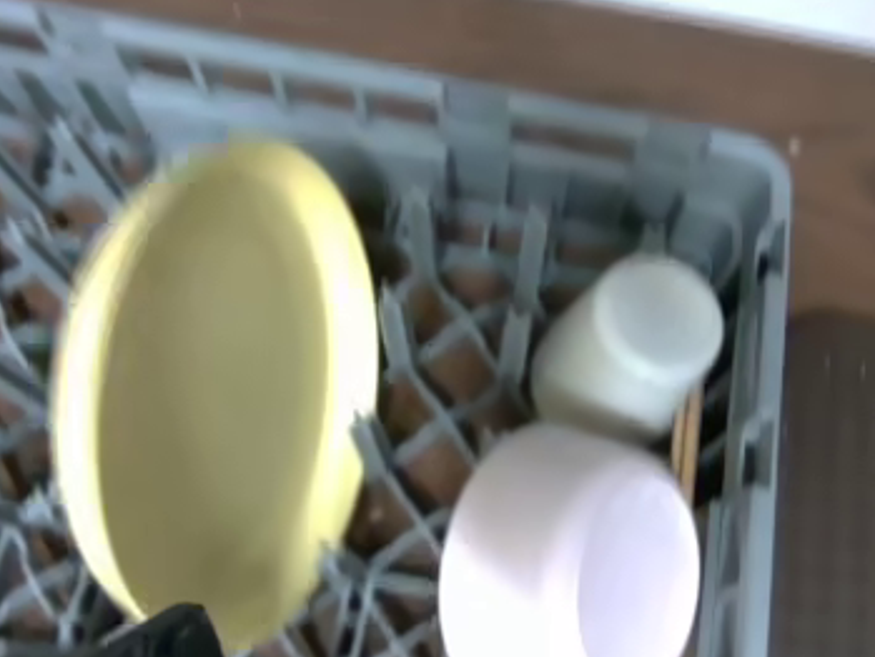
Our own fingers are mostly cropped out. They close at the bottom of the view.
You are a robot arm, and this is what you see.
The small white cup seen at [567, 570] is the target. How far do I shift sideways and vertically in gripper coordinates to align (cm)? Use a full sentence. The alignment correction needed for the small white cup seen at [567, 570] in the tool frame is 0.5 cm to the right and 11.6 cm down.
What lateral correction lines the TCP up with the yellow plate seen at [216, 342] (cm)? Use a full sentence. With respect to the gripper tips, the lateral displacement of the yellow plate seen at [216, 342] is 12.7 cm to the left.
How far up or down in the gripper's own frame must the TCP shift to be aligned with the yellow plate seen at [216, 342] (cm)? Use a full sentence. For the arm to point straight at the yellow plate seen at [216, 342], its up/down shift in the gripper frame is 5.8 cm down.
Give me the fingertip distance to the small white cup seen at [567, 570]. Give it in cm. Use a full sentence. The straight-line distance between the gripper tips and the small white cup seen at [567, 570] is 18.7 cm.
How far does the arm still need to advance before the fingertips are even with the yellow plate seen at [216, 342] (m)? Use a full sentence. The forward distance from the fingertips along the tool axis to the yellow plate seen at [216, 342] is 0.205 m.
